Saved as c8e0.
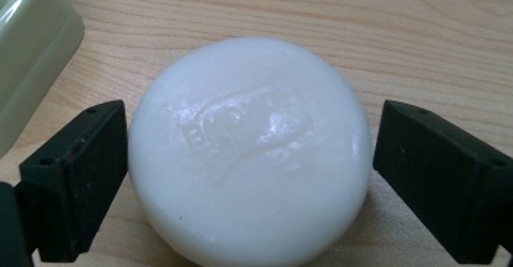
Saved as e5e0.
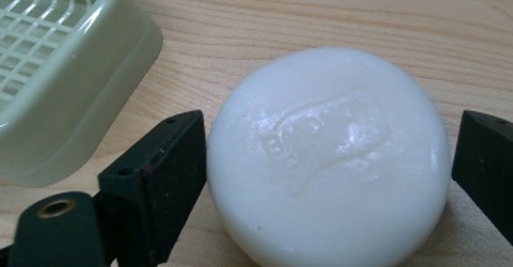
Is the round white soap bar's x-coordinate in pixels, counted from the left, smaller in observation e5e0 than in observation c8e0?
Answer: no
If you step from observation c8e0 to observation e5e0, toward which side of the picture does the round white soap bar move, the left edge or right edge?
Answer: right edge
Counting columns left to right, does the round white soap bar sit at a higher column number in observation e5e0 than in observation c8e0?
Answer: yes
